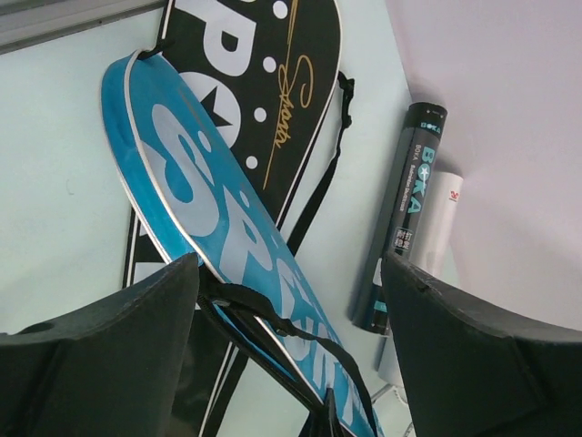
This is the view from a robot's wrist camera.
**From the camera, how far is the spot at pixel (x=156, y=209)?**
21.0 cm

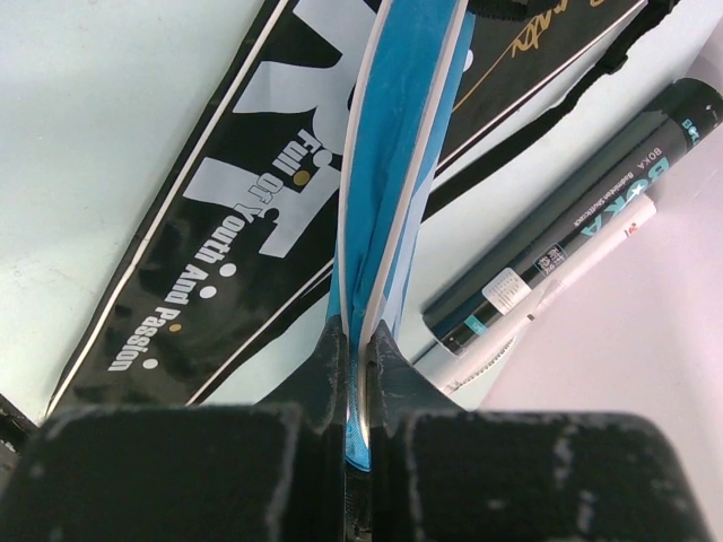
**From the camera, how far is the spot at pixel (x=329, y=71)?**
25.3 cm

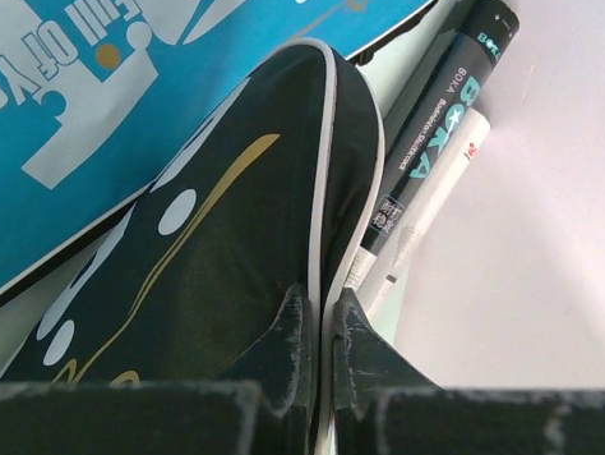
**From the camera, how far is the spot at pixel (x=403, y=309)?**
83.5 cm

